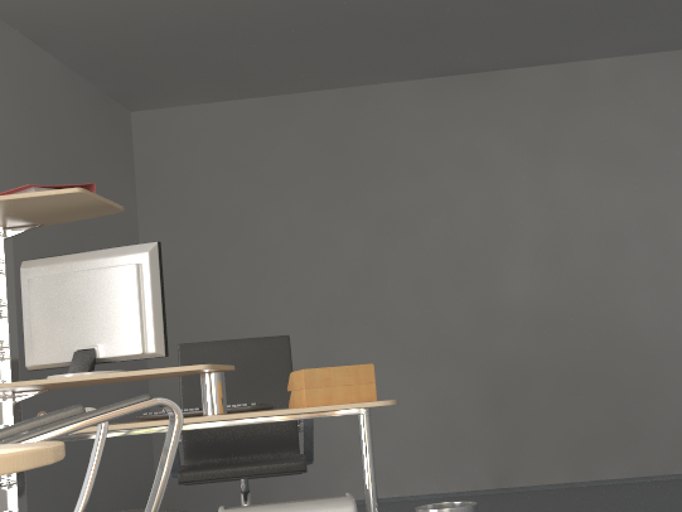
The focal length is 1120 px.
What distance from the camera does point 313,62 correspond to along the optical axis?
7525 mm

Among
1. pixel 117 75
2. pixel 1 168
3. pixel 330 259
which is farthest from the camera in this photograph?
pixel 330 259

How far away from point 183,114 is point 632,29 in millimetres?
3281

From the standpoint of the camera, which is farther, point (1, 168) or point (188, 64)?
point (188, 64)

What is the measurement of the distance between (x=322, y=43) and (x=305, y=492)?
311cm

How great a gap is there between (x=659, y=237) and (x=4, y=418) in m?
5.10

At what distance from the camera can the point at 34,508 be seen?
608cm

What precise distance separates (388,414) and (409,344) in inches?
20.1

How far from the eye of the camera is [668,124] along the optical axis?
25.6 ft

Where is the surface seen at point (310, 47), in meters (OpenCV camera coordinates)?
(-0.19, -1.33, 7.20)

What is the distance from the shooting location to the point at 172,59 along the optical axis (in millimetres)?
7256

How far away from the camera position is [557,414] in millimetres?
7694

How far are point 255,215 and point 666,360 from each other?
122 inches

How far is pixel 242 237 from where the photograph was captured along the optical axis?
26.8 feet

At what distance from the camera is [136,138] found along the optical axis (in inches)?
330

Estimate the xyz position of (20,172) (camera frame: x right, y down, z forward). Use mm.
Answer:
(-1781, -465, 6372)

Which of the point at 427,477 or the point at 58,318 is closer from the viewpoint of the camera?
the point at 58,318

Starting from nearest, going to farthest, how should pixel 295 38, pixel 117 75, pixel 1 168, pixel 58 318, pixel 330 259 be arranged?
pixel 58 318 → pixel 1 168 → pixel 295 38 → pixel 117 75 → pixel 330 259

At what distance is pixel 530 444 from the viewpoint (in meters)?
7.70

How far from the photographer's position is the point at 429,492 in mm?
7770

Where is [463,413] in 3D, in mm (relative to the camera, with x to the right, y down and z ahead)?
(860, 1104, 7797)

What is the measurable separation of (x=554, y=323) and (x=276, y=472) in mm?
3950

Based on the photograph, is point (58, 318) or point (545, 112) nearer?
point (58, 318)
